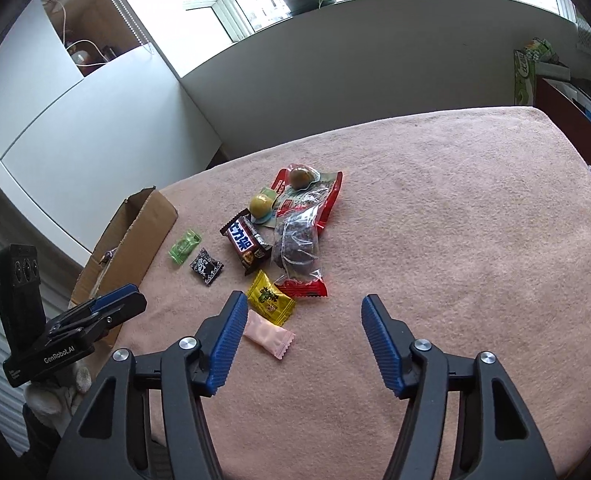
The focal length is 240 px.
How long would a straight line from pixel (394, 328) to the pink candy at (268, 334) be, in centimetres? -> 11.3 cm
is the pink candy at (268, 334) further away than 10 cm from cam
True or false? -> true
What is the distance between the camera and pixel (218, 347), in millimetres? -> 77 mm
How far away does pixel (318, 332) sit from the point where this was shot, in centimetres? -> 16.3 cm
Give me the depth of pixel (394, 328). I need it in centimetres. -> 8.4 cm
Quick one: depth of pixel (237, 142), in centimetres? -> 84.2 cm
